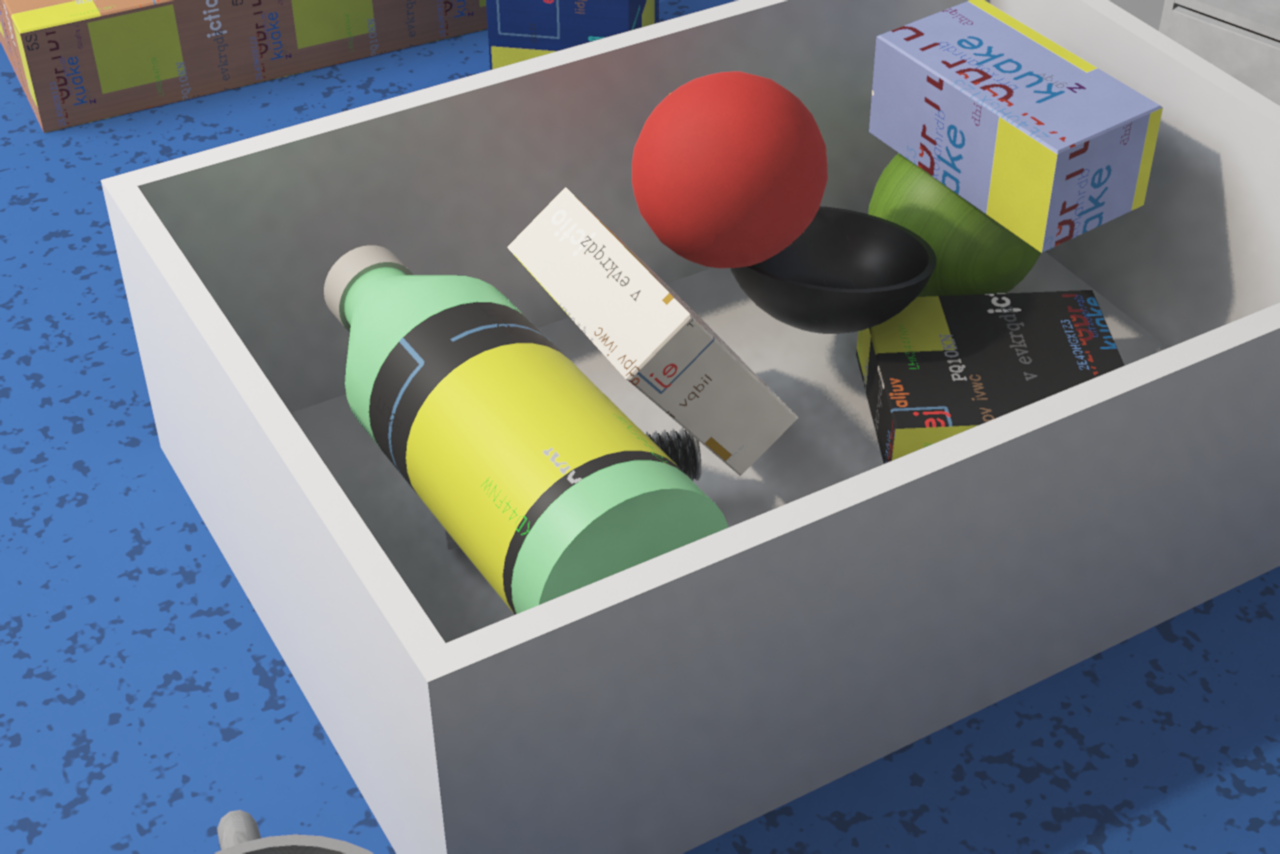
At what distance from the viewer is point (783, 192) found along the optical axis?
63.8 cm

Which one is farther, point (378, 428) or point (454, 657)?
point (378, 428)

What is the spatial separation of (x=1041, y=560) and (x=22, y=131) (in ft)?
1.797

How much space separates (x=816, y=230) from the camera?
0.734m

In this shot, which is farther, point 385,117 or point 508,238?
point 508,238

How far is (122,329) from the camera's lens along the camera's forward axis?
0.762 meters

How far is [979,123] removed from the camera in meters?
0.674

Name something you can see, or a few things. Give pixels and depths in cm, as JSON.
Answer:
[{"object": "box", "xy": [651, 333], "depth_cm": 59.3}]

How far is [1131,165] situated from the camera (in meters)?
0.675

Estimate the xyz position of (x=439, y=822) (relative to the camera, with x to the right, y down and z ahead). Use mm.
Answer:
(-54, 106, 497)

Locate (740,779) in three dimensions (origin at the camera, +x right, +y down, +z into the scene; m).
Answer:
(0.030, 0.106, 0.556)

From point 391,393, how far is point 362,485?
12.0 cm

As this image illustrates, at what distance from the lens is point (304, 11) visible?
0.900 m

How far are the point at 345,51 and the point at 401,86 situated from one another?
0.038 m

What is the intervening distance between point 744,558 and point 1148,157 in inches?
10.91

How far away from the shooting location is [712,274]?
78.6 centimetres

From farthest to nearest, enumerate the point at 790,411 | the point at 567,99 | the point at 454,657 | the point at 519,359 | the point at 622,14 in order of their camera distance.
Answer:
the point at 622,14 > the point at 567,99 > the point at 790,411 > the point at 519,359 > the point at 454,657

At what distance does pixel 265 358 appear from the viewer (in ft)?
2.281
